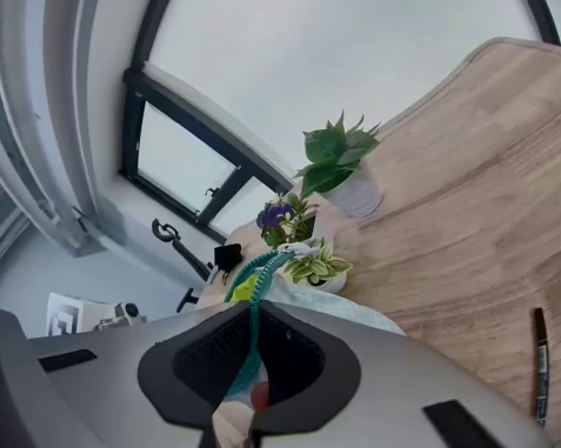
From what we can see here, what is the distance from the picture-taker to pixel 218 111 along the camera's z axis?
0.784 m

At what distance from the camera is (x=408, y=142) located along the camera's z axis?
31.6 cm

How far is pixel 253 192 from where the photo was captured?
111.6 centimetres

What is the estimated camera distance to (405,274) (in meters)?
0.209

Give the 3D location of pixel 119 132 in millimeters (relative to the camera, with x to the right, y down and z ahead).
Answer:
(-1086, -632, 831)

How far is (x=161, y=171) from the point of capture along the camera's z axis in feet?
3.738

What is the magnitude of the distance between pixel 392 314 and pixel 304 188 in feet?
0.698

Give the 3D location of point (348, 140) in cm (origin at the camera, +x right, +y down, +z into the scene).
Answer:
(10.6, -12.4, 25.0)

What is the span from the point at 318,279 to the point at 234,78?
0.896m

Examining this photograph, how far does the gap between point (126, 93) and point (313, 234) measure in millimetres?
1265

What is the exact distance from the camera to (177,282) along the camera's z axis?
67.50 inches

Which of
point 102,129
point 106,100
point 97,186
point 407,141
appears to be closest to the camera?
point 407,141

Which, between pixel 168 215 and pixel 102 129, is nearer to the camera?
pixel 102 129

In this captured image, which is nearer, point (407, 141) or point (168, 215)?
point (407, 141)

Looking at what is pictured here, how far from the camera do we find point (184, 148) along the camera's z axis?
3.172 feet

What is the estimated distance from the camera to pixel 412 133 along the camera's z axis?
31.7 centimetres

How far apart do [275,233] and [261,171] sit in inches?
27.40

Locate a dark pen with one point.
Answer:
(540,365)
